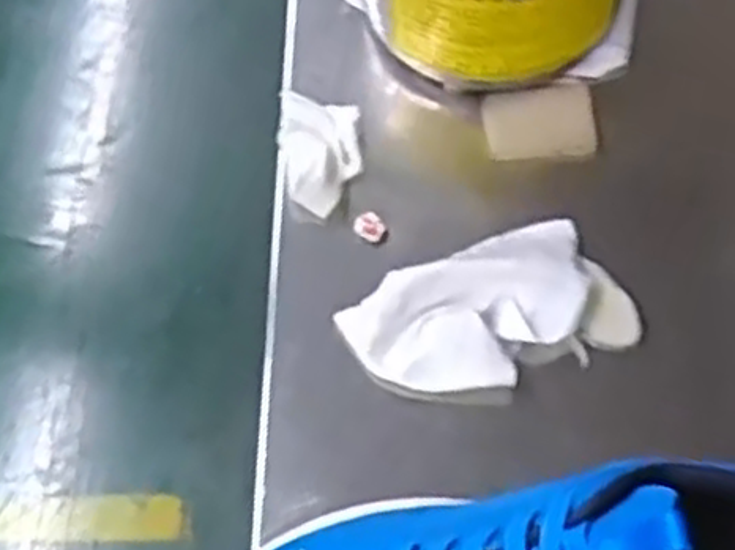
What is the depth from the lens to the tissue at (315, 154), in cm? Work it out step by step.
Opposite edges: (319, 102), (319, 220)
Actual size across the view: about 5.9 cm
Size in the image = 220 - 102 = 118 px
Focal length: about 1100 px
Depth = focal length * actual size / size in the image = 1100 * 5.9 / 118 = 55.0 cm
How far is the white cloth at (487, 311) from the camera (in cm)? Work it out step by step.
Opposite edges: (361, 366), (615, 280)
Actual size across the view: about 12.5 cm
Size in the image = sqrt((615 - 361)^2 + (366 - 280)^2) = 268 px
Depth = focal length * actual size / size in the image = 1100 * 12.5 / 268 = 51.3 cm
